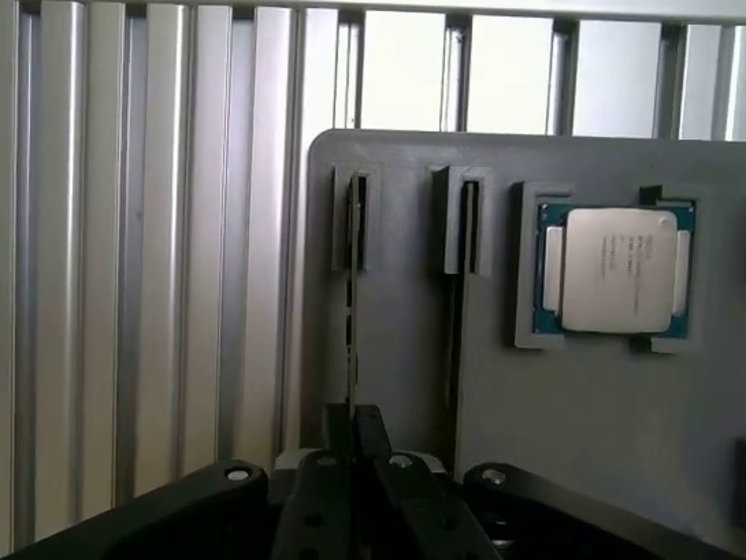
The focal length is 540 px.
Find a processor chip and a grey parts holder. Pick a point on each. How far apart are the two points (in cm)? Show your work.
Processor chip: at (619, 249), depth ≈ 17.9 cm
Grey parts holder: at (631, 425), depth ≈ 19.5 cm
Difference across the image ≈ 6.5 cm
Depth difference = 19.5 - 17.9 = 1.6 cm
Total distance = √(difference across the image² + depth difference²) = √(6.5² + 1.6²) = 6.7 cm
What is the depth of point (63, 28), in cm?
20.1
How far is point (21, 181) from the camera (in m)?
0.20
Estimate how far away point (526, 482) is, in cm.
9.9
